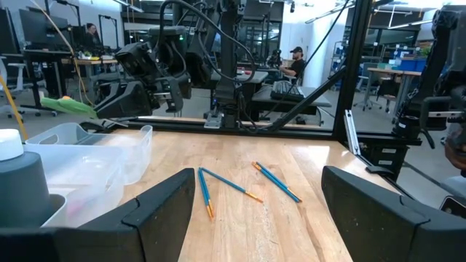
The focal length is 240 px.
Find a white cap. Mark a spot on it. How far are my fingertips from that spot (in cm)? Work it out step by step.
Where the fingertips would meet: pixel (256, 174), depth ≈ 11.0 cm
White cap: pixel (12, 150), depth ≈ 21.4 cm
Forward = object depth − fingertip depth = 21.4 − 11.0 = 10.4 cm
Right of the fingertips ≈ -21.4 cm
Down from the fingertips ≈ -0.4 cm
Straight-line distance = √(forward² + right² + down²) = √(10.4² + (-21.4)² + (-0.4)²) = 23.8 cm
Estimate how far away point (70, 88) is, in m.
4.311
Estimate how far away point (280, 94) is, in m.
1.050
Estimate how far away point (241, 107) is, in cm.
77.3
